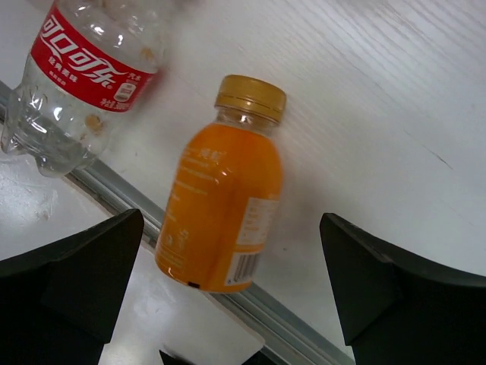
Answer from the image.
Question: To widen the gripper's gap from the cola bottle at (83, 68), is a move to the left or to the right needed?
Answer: right

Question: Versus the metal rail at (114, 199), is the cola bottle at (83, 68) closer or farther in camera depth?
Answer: closer

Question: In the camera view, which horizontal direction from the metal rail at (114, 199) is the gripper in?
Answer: right

